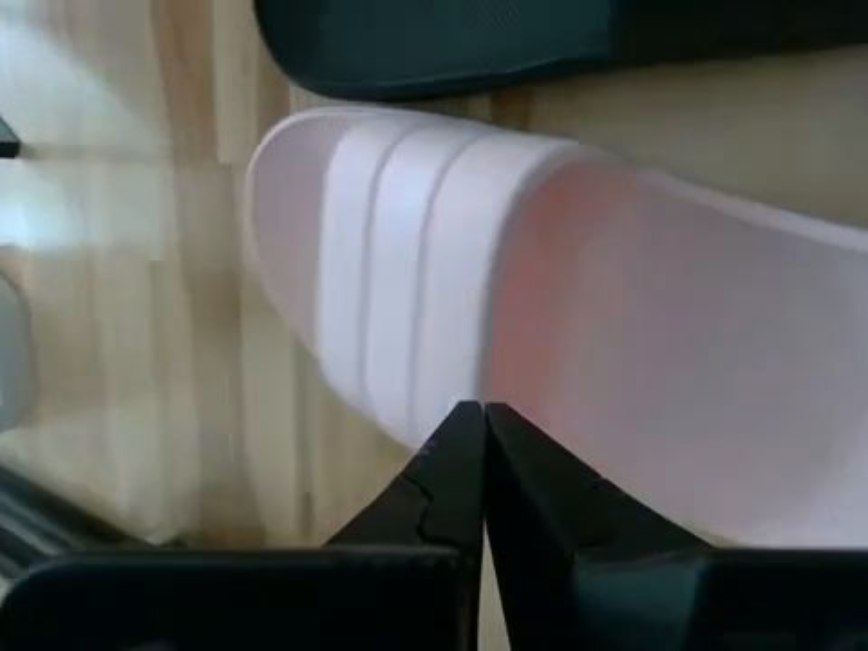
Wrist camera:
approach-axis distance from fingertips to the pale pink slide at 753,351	0.048 m
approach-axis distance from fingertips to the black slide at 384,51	0.099 m
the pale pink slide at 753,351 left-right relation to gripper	Right
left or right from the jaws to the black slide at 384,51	Left
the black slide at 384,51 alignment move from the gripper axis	Left 0.027 m, up 0.075 m
